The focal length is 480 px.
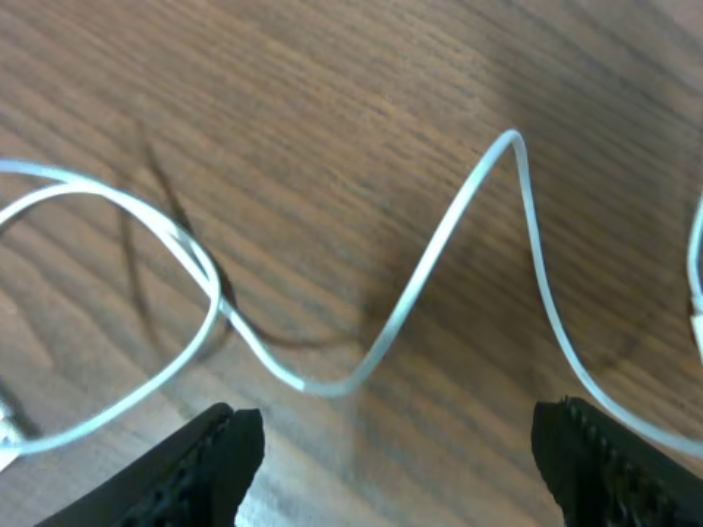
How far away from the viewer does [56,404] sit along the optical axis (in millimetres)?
164

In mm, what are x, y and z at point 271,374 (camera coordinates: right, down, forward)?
(-26, 37, 161)

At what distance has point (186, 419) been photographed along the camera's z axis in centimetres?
16.0

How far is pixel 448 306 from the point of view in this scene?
6.34 inches

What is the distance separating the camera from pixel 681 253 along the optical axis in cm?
15.9

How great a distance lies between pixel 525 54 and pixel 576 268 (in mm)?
84

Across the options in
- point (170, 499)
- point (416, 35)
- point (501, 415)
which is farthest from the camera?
point (416, 35)

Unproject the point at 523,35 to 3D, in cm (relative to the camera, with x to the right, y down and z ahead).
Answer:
(6.6, -8.8, 17.7)

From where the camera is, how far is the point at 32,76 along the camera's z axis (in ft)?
0.609

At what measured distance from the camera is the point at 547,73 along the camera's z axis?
0.174 meters

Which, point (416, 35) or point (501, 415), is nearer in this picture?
point (501, 415)

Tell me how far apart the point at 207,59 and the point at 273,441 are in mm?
140

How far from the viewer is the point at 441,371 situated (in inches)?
6.21

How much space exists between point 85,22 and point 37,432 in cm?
14.8

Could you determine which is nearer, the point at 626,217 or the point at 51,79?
the point at 626,217

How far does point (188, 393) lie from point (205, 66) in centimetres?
11.8

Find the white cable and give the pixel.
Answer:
[428,256]

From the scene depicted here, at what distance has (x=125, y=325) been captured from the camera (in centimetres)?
16.7
